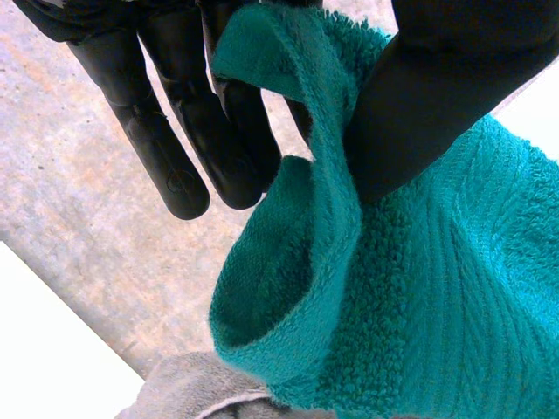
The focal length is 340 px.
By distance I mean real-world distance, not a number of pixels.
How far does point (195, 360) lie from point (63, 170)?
450 mm

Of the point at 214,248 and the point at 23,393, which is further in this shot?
the point at 214,248

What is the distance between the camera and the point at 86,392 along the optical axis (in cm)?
50.3

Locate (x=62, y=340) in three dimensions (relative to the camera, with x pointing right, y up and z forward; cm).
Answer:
(-34.2, -20.1, 53.3)

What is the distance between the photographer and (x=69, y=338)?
54.5cm

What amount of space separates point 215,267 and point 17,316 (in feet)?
1.000

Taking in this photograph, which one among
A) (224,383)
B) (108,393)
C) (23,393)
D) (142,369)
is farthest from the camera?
(142,369)

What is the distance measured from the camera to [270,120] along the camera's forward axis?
0.649m

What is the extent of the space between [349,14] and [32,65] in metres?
0.571

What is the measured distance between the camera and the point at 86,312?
1.968 feet

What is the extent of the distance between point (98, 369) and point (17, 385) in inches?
4.69

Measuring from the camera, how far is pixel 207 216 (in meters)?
0.635

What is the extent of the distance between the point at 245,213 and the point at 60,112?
0.356 metres

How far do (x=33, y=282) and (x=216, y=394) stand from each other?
46.8cm

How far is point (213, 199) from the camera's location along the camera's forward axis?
635 mm

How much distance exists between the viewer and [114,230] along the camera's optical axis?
1.973 ft

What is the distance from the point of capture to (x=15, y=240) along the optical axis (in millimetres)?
568

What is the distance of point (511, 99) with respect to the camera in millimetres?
767

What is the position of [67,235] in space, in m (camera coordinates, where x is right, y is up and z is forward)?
(-0.365, -0.039, 0.585)

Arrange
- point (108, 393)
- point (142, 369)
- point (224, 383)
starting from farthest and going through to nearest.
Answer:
1. point (142, 369)
2. point (108, 393)
3. point (224, 383)

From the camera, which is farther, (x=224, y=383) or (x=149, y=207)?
(x=149, y=207)

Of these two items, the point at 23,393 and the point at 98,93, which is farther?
the point at 98,93

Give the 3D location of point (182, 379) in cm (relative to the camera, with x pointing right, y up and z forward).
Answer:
(-8.3, -14.2, 28.9)
